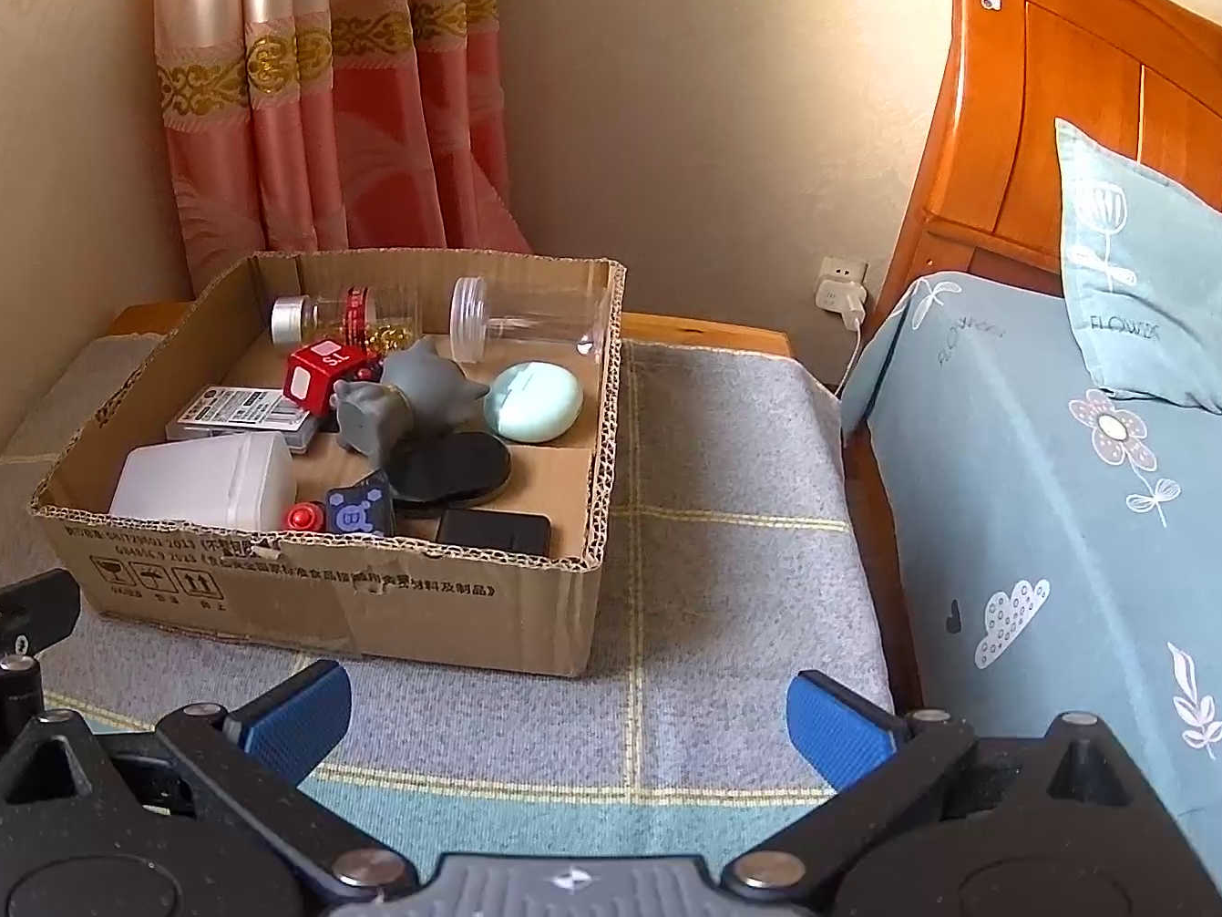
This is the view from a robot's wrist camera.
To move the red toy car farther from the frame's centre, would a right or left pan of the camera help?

Right

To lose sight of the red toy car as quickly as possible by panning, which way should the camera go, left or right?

Right

